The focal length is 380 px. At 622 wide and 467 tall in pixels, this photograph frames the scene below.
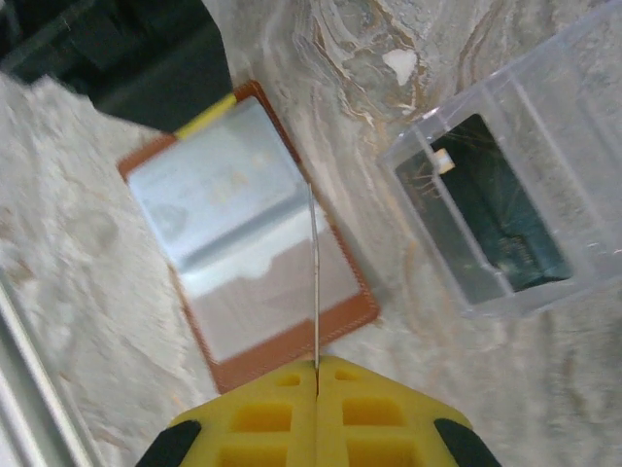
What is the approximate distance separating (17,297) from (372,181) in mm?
247

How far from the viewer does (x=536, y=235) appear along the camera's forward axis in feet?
0.57

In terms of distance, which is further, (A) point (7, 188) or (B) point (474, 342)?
(A) point (7, 188)

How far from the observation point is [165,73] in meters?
0.15

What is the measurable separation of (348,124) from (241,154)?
0.07 metres

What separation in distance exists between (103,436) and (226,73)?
0.777 ft

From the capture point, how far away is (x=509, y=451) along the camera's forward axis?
8.28 inches

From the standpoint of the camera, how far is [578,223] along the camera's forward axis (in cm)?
20.7

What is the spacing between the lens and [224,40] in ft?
0.78

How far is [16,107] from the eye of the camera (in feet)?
0.84

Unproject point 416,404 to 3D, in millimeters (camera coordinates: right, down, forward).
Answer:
(19, 30, 67)

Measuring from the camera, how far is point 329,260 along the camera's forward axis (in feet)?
0.74

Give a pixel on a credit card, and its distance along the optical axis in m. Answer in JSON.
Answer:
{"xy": [222, 175], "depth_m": 0.223}

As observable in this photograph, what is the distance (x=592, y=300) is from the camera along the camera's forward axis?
0.20 metres

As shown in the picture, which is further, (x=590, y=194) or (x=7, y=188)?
(x=7, y=188)

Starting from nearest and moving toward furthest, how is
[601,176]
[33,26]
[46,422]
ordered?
[33,26], [601,176], [46,422]

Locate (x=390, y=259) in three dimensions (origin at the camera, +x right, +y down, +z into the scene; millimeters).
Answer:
(45, 15, 221)

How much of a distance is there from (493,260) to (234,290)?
139mm
